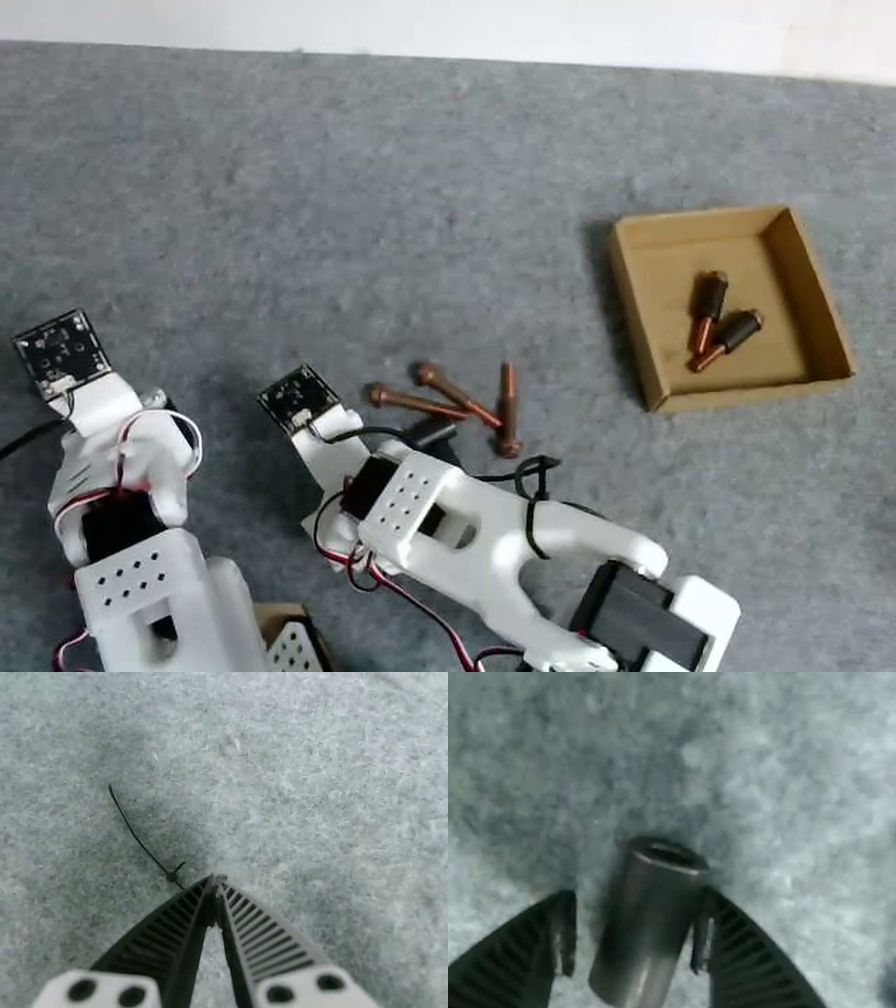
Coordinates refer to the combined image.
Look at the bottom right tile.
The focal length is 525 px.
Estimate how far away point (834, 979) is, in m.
0.121
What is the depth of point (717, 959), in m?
0.101
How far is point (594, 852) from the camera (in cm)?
11.8
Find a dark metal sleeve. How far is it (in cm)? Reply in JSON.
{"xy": [648, 920], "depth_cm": 10.8}
